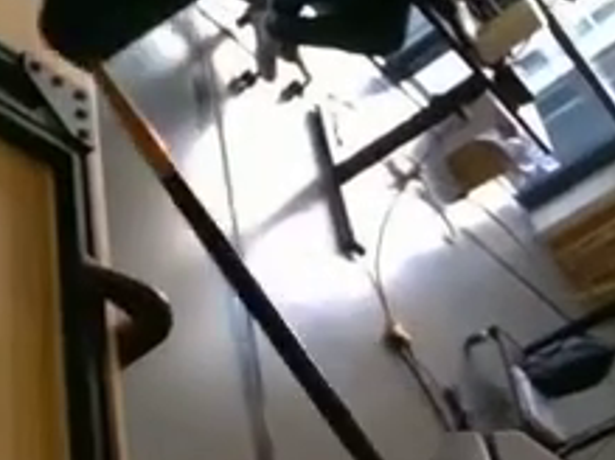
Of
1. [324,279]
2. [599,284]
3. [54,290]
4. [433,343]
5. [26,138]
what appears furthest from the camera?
[599,284]

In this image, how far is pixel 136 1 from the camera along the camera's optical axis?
19.4 centimetres

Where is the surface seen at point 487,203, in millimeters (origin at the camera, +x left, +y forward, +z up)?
(-1020, 5075, 147)

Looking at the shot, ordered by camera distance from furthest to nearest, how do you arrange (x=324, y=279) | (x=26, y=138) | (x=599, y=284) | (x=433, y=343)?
(x=599, y=284)
(x=433, y=343)
(x=324, y=279)
(x=26, y=138)

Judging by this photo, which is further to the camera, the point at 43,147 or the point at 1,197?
the point at 43,147

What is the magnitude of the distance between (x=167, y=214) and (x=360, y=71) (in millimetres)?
2056

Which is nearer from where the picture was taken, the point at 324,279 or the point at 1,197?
the point at 1,197

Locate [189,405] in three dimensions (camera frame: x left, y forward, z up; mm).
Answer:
(261, 2077, -399)

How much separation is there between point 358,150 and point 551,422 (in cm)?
131.5

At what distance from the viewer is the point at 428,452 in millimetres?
2936

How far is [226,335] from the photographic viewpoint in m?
2.353

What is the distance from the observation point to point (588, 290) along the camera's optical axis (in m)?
5.513

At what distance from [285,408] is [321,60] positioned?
1.965m

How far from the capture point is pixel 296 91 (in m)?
3.659

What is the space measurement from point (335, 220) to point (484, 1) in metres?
0.924

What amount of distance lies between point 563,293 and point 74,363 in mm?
5124

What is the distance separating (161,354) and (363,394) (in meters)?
0.883

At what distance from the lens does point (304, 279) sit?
2882 millimetres

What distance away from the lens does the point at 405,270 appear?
358.0 cm

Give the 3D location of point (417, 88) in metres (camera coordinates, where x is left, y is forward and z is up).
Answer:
(-0.540, 4.428, 0.677)

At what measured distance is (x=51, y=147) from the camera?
0.670 m

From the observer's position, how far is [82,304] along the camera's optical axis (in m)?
0.604

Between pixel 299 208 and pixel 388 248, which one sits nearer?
pixel 299 208
